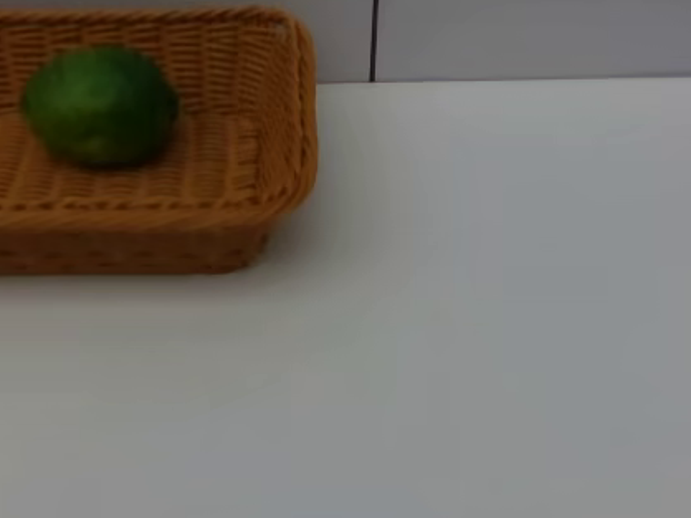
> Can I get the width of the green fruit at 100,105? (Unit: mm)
91
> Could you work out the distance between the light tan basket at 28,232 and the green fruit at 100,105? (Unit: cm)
11.0
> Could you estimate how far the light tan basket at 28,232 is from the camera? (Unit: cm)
49.8
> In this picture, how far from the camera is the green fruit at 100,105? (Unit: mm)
571
